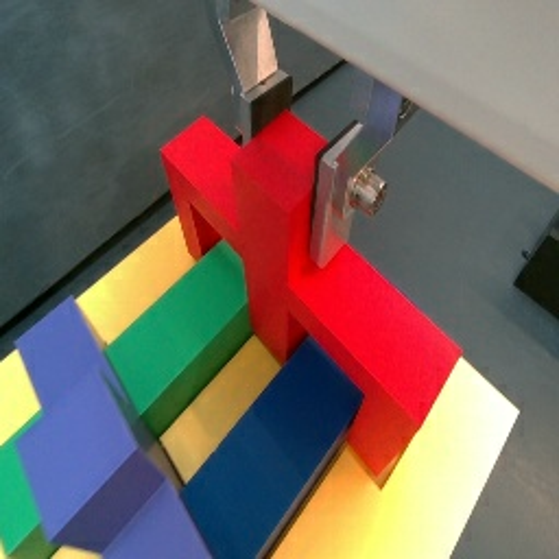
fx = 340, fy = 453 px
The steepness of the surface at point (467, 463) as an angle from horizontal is 2°.
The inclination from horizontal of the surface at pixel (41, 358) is 0°.
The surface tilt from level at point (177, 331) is 3°.
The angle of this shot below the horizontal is 54°.
